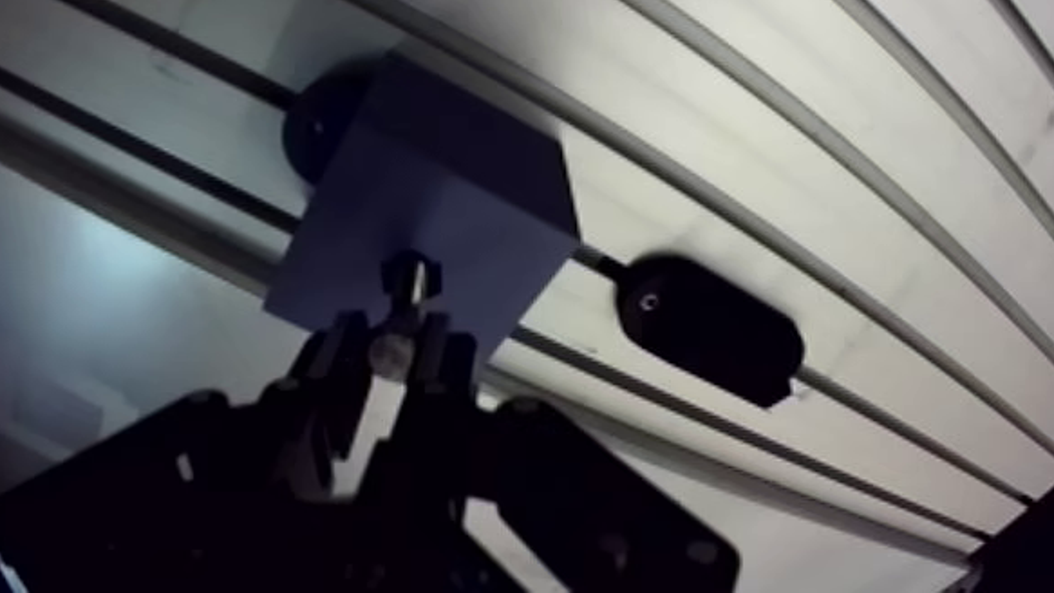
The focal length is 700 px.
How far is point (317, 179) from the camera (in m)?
0.252
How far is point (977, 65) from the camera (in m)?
0.241
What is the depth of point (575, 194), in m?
0.273
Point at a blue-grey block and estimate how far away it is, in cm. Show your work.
Pixel: (443, 183)
Opposite edges: (323, 177), (538, 292)
Span in the image = sqrt((538 - 323)^2 + (292 - 177)^2) = 244 px
Physical span: about 7.3 cm
Depth = focal length * physical span / span in the image = 700 * 7.3 / 244 = 20.9 cm
